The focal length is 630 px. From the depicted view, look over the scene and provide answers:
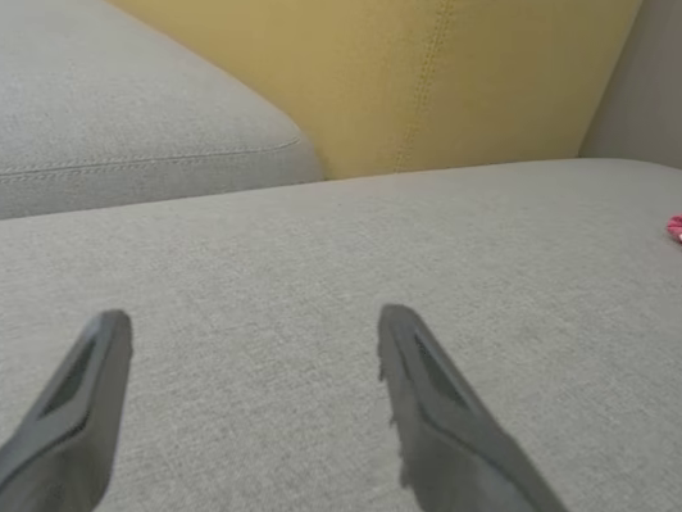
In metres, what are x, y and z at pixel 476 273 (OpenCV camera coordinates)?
(0.063, 0.009, 0.311)

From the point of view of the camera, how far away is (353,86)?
0.626 m

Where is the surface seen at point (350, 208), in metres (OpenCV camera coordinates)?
(0.005, -0.028, 0.371)

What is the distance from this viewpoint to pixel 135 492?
0.533 feet

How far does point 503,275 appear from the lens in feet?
1.038

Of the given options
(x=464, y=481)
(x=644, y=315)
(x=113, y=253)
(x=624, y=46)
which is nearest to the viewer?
(x=464, y=481)

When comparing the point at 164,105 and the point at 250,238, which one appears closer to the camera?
the point at 250,238

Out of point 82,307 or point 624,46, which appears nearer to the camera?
point 82,307

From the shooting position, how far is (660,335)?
0.296 m

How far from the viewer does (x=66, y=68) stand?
0.539 m

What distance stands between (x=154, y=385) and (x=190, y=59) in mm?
566

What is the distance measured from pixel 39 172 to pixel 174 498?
34.7 cm

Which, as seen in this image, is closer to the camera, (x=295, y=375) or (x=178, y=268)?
(x=295, y=375)

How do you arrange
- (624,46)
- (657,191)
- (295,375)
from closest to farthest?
(295,375), (657,191), (624,46)

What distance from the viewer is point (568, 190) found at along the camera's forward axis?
47.9cm

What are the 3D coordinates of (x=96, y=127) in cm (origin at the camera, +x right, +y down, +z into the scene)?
(-19.4, -10.3, 47.9)

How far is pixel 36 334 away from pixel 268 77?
0.563 meters

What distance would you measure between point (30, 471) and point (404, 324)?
0.058 meters

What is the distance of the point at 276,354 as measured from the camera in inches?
8.89

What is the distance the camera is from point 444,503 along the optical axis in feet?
0.268

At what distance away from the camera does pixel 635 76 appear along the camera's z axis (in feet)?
2.416

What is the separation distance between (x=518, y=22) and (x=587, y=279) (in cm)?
33.5

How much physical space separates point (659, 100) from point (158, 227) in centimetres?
61.5
